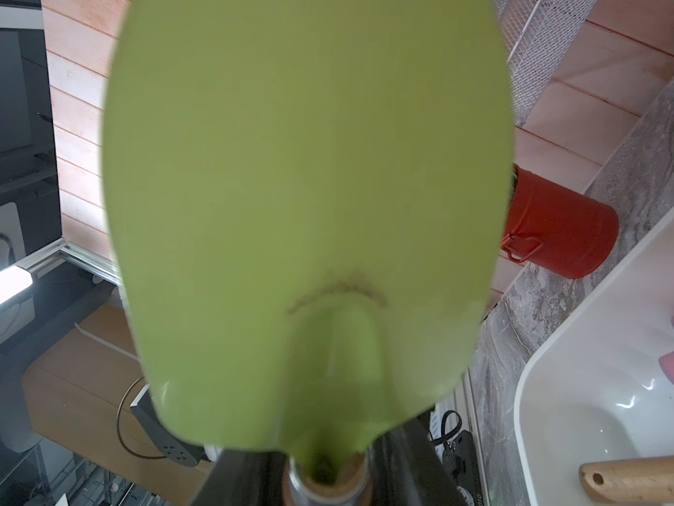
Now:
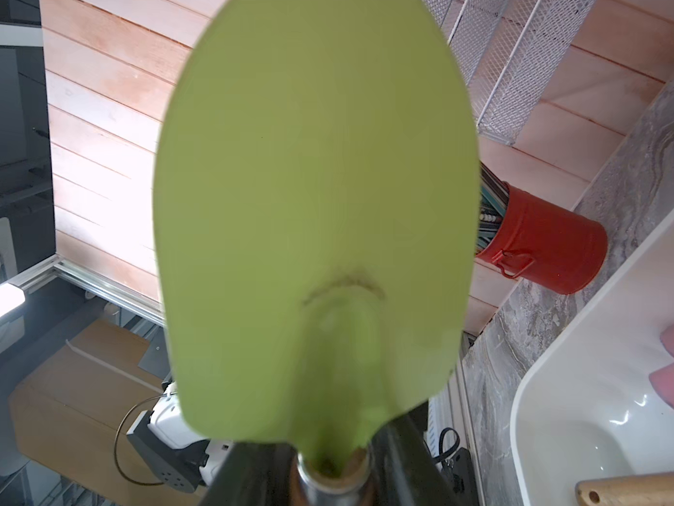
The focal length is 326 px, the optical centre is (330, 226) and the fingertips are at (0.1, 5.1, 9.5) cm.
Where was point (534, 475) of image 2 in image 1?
[538, 458]
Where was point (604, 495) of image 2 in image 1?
[609, 477]
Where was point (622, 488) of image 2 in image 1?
[627, 470]
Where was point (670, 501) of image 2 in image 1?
out of view
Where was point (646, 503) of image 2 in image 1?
[651, 485]
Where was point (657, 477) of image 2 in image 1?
[664, 460]
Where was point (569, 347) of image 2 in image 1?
[576, 333]
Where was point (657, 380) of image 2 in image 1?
[667, 364]
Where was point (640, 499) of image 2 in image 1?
[645, 481]
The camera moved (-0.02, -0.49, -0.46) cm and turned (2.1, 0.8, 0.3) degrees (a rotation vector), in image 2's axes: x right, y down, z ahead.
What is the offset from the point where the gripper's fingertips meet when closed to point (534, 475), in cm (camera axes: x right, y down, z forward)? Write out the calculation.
In image 1: (538, 458)
Lens distortion: small
Without the rotation = (538, 458) rotated by (-2.1, -0.8, -0.3) degrees = (538, 473)
Parallax in x = 538 - 534 = 4 px, too small to triangulate
Depth by eye ~ 25.9 cm
Right of the camera ~ 16.4 cm
Down from the camera ~ 18.5 cm
Offset = (right, down, depth) - fingertips = (16.4, 18.5, 25.9) - (0.1, 5.1, 9.5) = (16.3, 13.4, 16.4) cm
Would the fingertips close on that exact spot? no
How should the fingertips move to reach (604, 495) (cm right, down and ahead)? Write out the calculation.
In image 1: (609, 477)
Lens distortion: small
Without the rotation = (609, 477) rotated by (-2.1, -0.8, -0.3) degrees = (611, 492)
Parallax in x = 611 - 604 = 7 px, too small to triangulate
Depth by eye ~ 22.9 cm
Right of the camera ~ 19.4 cm
Down from the camera ~ 17.7 cm
Offset = (right, down, depth) - fingertips = (19.4, 17.7, 22.9) - (0.1, 5.1, 9.5) = (19.3, 12.6, 13.4) cm
Would the fingertips close on that exact spot? no
